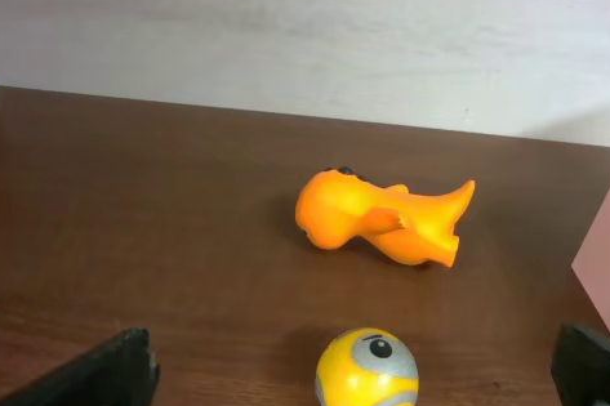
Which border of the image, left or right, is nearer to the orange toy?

right

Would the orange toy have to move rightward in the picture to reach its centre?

no

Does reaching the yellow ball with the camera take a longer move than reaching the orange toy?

no

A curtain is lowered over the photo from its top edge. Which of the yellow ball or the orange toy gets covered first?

the orange toy

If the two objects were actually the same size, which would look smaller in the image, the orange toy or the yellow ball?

the orange toy

